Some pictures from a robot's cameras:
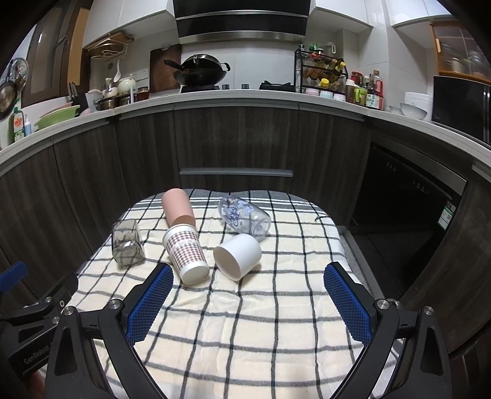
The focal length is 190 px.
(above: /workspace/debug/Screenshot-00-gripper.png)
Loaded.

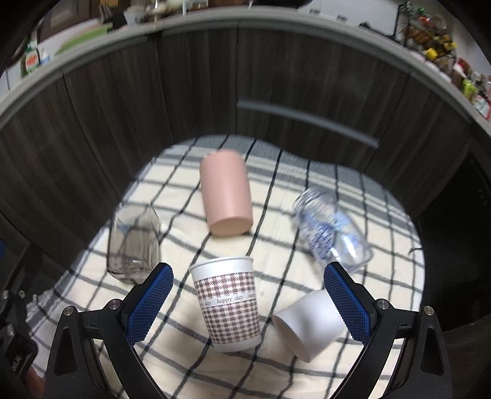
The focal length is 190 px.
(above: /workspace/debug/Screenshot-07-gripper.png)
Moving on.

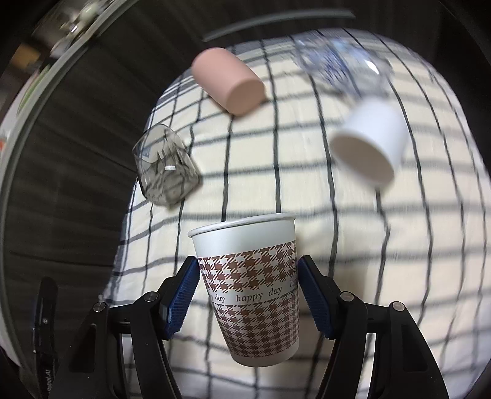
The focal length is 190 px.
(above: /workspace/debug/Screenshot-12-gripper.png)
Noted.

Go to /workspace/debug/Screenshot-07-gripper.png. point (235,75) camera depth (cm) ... 58.0
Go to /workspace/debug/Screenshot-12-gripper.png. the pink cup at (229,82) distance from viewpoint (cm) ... 18.6
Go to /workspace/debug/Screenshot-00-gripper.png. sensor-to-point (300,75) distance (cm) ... 104.1
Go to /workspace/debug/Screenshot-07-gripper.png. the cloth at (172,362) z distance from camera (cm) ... 15.9
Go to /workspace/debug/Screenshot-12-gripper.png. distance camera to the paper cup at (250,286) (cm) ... 8.8
